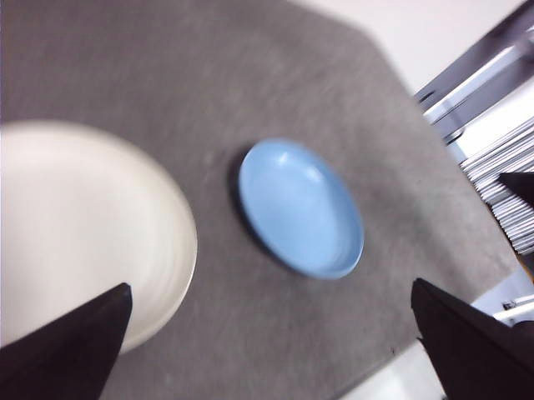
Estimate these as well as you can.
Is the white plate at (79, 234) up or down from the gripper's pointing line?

down

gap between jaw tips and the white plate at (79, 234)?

25.5 cm

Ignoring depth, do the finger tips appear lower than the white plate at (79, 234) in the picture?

yes

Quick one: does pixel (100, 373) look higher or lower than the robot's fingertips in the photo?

lower

